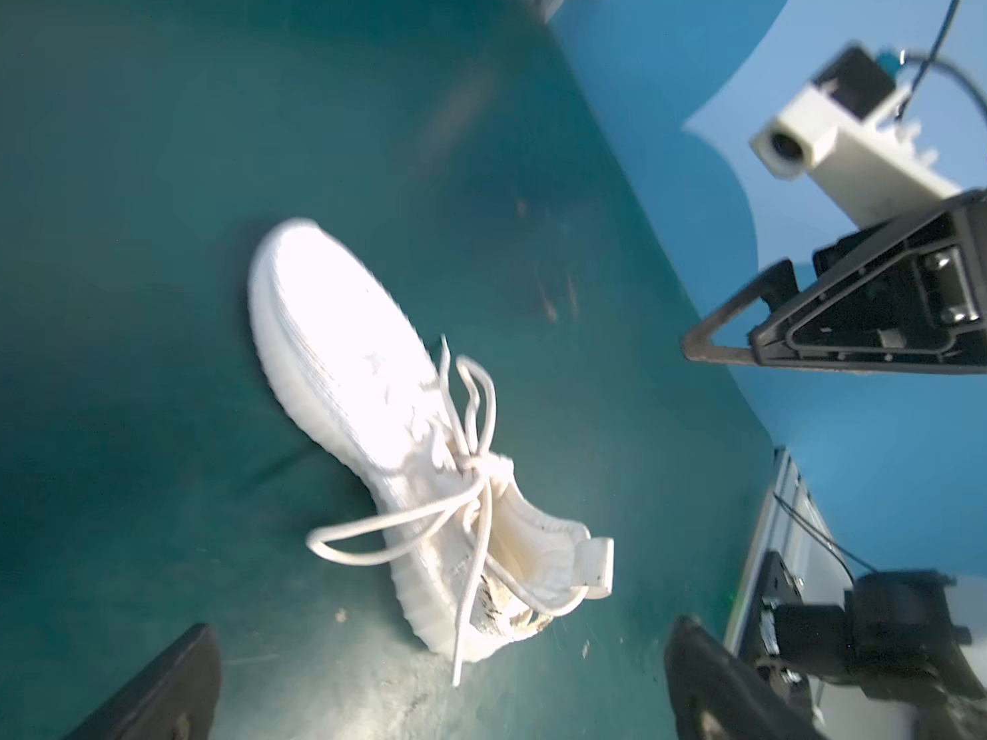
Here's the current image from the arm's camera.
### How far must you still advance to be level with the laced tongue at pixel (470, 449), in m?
Roughly 0.128 m ahead of the tips.

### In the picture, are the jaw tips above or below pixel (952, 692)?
The jaw tips appear above pixel (952, 692) in the picture.

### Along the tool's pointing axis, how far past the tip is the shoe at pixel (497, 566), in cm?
It's 8.2 cm.

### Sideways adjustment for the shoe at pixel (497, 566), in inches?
Should be 1.1 in right.

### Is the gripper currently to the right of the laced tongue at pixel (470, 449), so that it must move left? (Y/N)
N

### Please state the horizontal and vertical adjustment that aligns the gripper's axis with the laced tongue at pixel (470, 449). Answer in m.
It's 0.017 m right and 0.047 m down in the gripper's frame.

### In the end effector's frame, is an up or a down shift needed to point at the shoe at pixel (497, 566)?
In the tool frame, the vertical direction toward the shoe at pixel (497, 566) is down.

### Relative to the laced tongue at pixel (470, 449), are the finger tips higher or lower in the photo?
The finger tips are lower in the photo.

